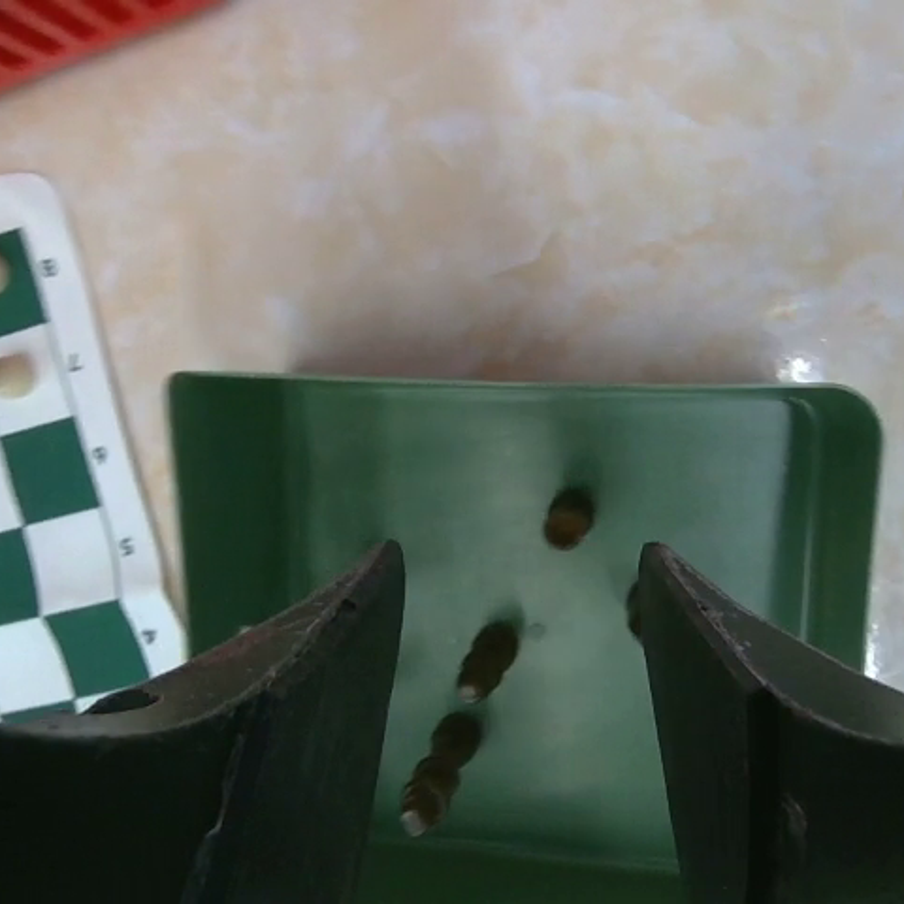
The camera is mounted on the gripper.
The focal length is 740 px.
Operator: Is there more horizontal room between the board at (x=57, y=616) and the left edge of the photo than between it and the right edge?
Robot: no
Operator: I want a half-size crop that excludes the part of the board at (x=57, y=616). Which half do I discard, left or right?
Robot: left
